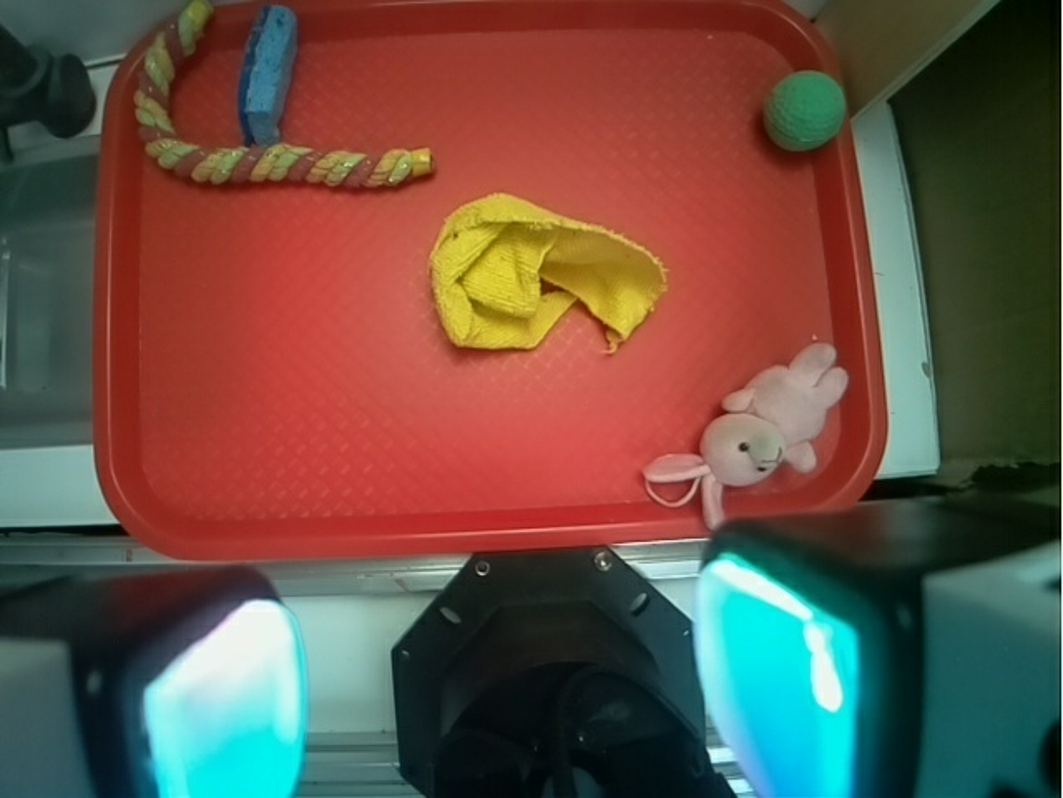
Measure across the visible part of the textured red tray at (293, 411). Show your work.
Actual size ≈ 43.6 cm
Edges: (97, 282), (870, 268)
Size in the image = sqrt((870 - 97)^2 + (282 - 268)^2) = 773 px
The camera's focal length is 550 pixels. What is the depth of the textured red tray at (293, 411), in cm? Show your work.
Distance = focal length * actual size / size in the image = 550 * 43.6 / 773 = 31.0 cm
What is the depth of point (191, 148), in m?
0.30
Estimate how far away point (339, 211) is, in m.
0.31
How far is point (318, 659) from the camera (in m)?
0.30
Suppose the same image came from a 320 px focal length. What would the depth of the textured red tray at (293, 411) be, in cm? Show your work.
Distance = focal length * actual size / size in the image = 320 * 43.6 / 773 = 18.0 cm
